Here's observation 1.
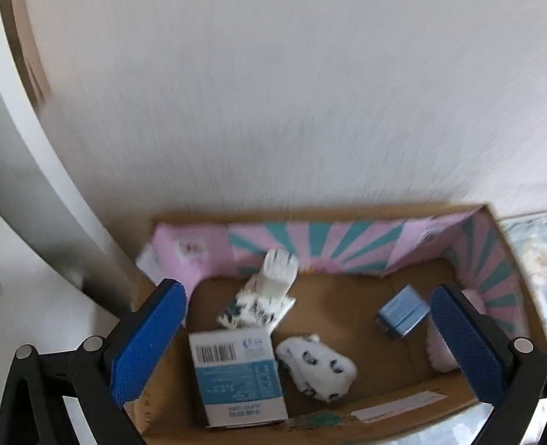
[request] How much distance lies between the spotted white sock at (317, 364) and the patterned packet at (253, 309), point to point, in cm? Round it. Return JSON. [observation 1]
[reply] {"result_cm": 7}
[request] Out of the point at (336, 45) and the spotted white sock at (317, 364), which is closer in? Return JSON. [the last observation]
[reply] {"result": "point at (336, 45)"}
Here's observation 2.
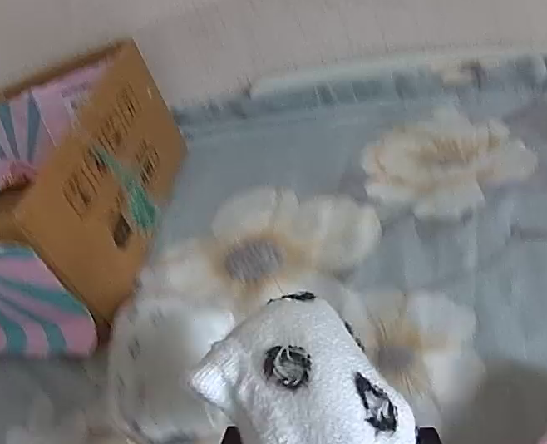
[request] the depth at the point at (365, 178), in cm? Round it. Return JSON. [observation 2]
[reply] {"result_cm": 29}
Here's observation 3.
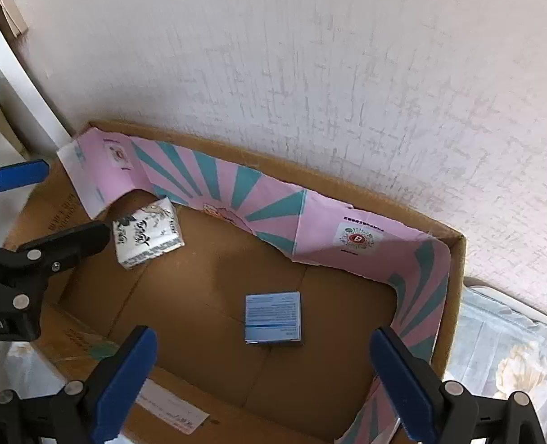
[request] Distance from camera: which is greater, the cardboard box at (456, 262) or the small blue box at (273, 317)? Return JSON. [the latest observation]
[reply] {"result": "small blue box"}
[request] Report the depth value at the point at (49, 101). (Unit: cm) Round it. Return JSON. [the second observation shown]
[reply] {"result_cm": 34}
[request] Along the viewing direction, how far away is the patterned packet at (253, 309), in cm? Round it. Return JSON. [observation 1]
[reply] {"result_cm": 22}
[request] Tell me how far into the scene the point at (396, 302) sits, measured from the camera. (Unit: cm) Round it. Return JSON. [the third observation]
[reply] {"result_cm": 20}
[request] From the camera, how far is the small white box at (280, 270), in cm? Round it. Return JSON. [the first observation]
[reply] {"result_cm": 22}
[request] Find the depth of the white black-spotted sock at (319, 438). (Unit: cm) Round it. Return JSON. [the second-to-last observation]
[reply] {"result_cm": 9}
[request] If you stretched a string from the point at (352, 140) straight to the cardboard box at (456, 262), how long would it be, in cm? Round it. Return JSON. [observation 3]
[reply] {"result_cm": 8}
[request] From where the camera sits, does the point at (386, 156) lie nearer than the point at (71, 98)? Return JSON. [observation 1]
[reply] {"result": false}
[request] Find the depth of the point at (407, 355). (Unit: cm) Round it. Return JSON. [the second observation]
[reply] {"result_cm": 21}
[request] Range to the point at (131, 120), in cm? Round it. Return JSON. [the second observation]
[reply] {"result_cm": 30}
